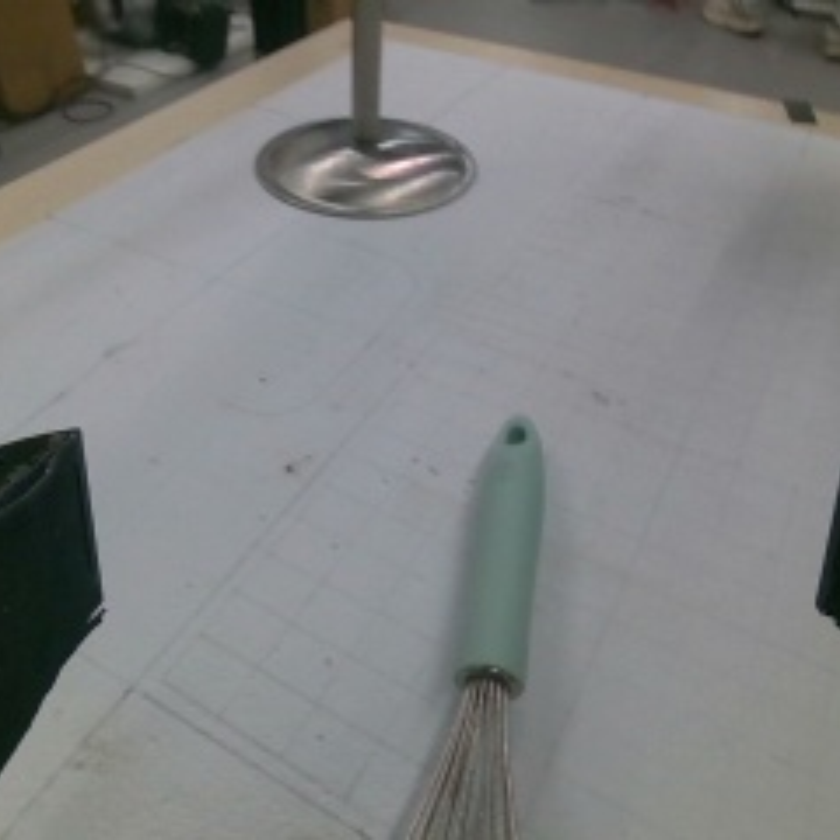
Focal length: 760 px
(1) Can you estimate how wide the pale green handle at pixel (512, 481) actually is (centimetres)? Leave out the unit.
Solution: 2.5
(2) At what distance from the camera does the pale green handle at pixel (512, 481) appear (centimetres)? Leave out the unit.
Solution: 29.4
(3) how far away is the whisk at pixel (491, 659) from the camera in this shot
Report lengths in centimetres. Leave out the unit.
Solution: 22.9
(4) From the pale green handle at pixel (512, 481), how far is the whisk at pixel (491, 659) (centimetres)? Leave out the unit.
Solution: 8.3
